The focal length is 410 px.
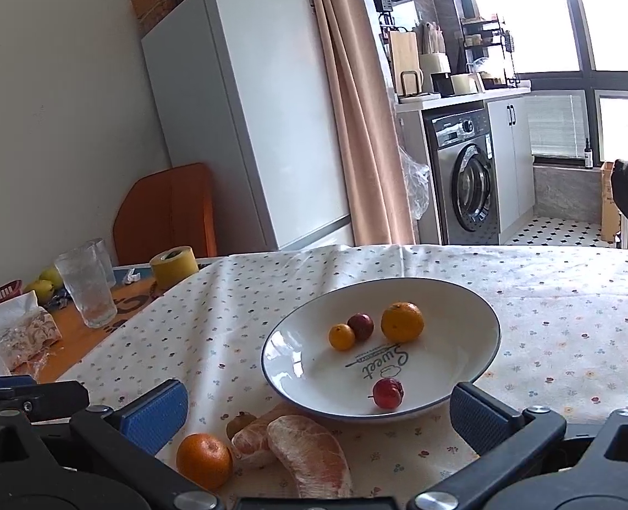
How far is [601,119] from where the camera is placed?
6.927ft

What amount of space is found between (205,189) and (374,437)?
1.08 m

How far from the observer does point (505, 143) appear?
7.082ft

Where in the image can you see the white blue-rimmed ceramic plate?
(470, 357)

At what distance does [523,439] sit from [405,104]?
174.8 cm

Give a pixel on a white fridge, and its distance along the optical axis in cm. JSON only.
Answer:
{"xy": [250, 115], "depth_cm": 110.2}

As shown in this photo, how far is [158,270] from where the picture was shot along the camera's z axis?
67.2 cm

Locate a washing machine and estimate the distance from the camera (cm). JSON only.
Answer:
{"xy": [467, 181], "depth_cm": 187.9}

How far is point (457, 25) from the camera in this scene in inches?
97.08

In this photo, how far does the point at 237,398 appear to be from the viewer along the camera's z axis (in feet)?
1.18

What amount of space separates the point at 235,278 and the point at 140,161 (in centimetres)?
102.0

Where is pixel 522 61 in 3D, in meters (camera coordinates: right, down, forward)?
(1.434, -1.374, 2.366)

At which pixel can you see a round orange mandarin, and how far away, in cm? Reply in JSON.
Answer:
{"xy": [204, 460], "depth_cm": 25.1}

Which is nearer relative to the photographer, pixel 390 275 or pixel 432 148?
pixel 390 275

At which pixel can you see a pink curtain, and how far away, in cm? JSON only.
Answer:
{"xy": [354, 104], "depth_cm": 129.2}

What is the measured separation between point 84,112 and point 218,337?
1.22 m

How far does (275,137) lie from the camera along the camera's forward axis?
1.17m

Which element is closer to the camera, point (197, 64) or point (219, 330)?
point (219, 330)

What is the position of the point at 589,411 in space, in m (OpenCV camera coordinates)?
(0.205, 0.112, 0.238)

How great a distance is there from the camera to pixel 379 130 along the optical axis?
1358 mm

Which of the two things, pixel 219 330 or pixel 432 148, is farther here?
pixel 432 148

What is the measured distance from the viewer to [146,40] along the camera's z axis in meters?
1.29
